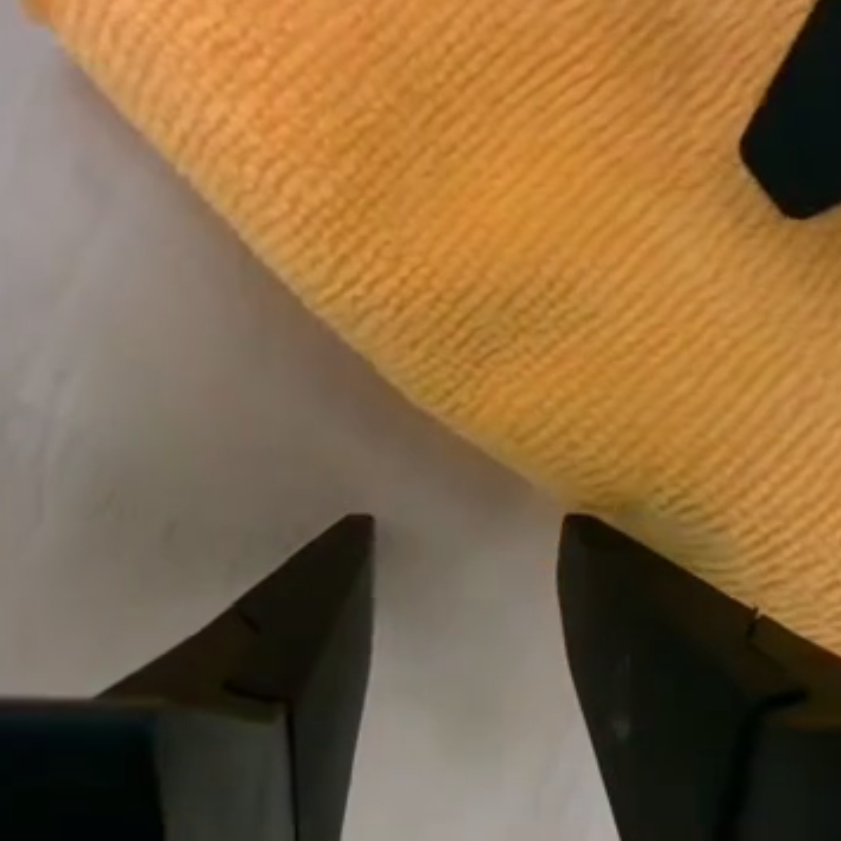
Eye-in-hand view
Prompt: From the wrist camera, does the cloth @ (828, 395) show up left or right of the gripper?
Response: Right

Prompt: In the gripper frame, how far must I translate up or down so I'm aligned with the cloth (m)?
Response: Up 0.025 metres

